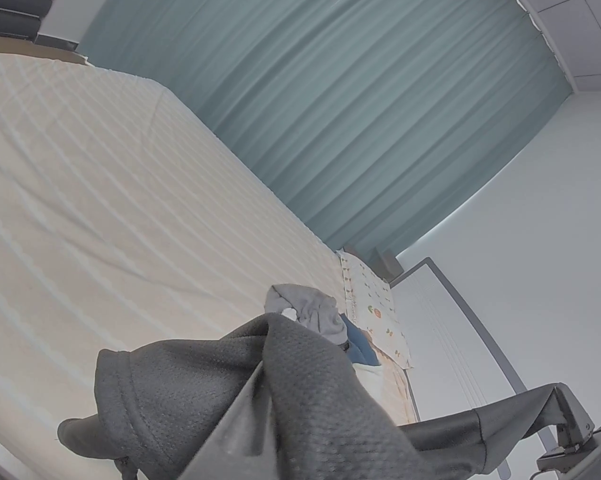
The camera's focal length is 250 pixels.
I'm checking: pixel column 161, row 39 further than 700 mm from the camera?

yep

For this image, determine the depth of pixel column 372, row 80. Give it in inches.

56.1 in

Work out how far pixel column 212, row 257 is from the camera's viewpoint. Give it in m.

0.635 m

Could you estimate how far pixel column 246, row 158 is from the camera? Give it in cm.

168.7 cm

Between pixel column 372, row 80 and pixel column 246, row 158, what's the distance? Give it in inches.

40.3 in

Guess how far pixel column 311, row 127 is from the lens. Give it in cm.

157.9 cm

